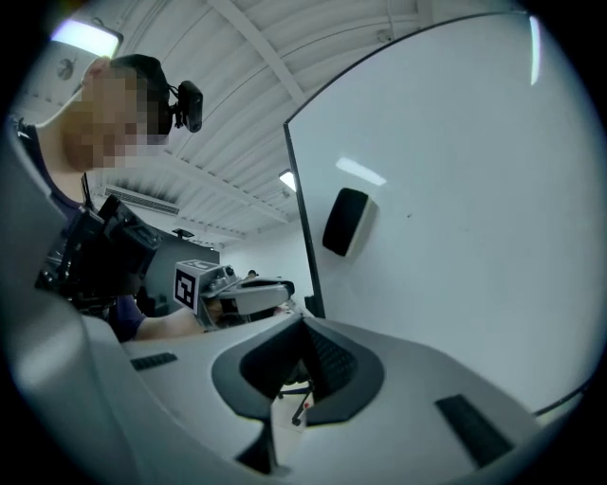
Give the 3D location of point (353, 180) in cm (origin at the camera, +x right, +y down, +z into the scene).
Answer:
(9.8, -11.4, 25.3)

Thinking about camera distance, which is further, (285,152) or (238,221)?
(238,221)

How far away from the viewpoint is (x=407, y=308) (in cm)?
17.4

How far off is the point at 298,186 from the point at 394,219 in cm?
24.7

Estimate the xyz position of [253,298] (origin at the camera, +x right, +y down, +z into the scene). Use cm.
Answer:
(-6.7, 8.2, 18.6)

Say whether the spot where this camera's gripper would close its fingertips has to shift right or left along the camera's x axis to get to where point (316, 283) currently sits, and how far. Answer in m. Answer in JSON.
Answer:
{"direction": "right", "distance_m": 0.037}

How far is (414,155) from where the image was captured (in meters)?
0.175

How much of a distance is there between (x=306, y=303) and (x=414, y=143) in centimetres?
36.6

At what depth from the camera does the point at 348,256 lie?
0.787ft

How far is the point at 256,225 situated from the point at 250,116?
3211mm

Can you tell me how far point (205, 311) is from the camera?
0.181 metres

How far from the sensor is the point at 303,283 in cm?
341.9

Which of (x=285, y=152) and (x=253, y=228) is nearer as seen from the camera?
(x=285, y=152)

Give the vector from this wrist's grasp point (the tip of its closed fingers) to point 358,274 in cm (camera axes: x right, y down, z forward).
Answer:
(10.4, 0.6, 12.9)

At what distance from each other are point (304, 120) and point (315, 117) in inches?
1.79

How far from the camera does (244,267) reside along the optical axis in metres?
4.340

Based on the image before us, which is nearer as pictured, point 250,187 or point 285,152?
point 285,152

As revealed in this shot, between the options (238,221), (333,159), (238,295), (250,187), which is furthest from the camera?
(238,221)

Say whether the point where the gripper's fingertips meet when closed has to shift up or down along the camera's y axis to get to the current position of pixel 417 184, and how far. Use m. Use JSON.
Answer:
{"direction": "up", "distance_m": 0.139}

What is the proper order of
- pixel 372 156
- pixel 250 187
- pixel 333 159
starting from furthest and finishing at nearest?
pixel 250 187
pixel 333 159
pixel 372 156

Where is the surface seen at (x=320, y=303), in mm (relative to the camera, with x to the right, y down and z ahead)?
(38, 132, 282)

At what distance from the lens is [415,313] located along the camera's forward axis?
164 mm

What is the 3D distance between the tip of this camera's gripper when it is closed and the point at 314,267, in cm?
19.9

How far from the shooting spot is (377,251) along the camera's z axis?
8.49 inches

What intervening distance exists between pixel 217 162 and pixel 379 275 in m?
2.403

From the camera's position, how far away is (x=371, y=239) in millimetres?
224

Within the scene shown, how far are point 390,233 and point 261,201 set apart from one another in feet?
10.172
